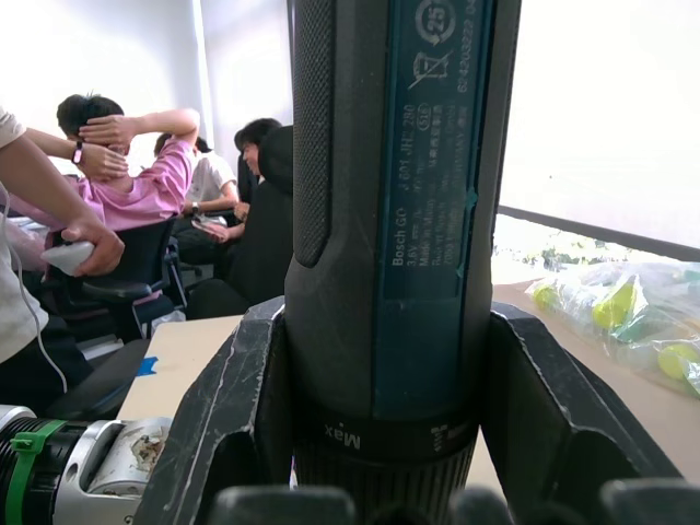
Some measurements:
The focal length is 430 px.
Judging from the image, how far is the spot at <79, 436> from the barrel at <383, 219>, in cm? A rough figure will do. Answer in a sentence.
Taking depth into account, the spot at <79, 436> and the barrel at <383, 219> are 27 cm apart.
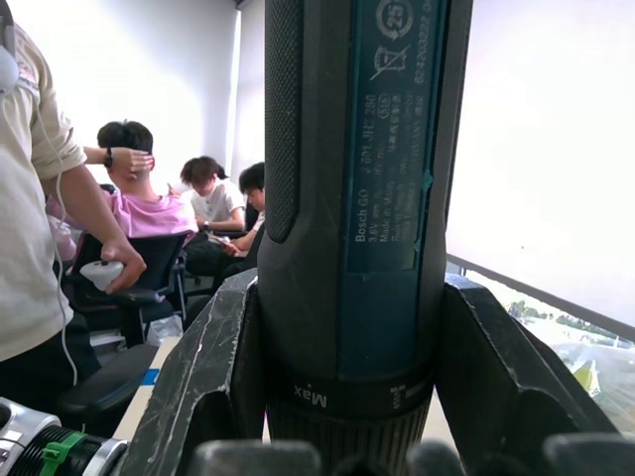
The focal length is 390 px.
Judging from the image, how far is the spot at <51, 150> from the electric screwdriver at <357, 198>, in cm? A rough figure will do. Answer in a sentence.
Taking depth into account, the spot at <51, 150> and the electric screwdriver at <357, 198> are 93 cm apart.
